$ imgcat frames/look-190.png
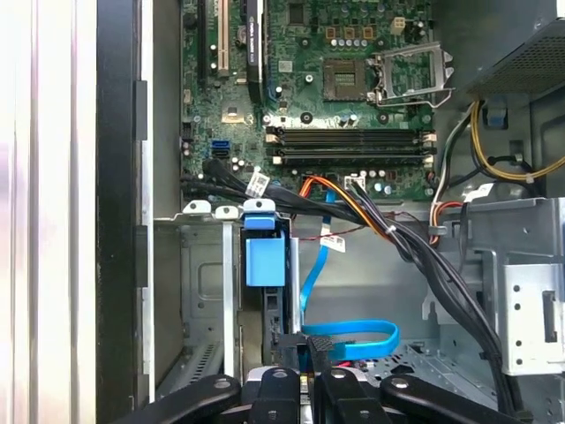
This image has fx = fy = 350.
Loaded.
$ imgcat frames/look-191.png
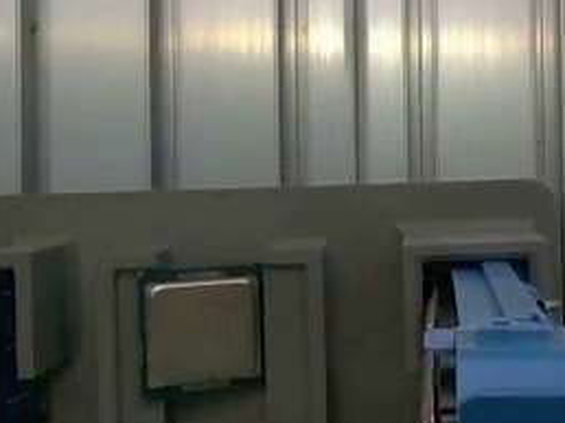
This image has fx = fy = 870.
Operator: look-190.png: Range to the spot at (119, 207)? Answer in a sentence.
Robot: The camera is 0.174 m from the spot at (119, 207).
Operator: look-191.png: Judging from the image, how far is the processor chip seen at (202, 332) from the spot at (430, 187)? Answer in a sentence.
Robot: It's about 0.078 m.
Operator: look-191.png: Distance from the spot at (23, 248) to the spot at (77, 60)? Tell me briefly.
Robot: Just about 0.060 m.
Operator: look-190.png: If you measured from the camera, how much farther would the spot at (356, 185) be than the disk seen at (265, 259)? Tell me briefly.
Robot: by 0.113 m
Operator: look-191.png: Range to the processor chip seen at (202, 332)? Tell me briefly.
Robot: About 0.263 m from the camera.
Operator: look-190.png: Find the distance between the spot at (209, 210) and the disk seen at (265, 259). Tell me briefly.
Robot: Best guess: 0.041 m.
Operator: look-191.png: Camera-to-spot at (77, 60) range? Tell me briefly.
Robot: Estimated at 0.282 m.
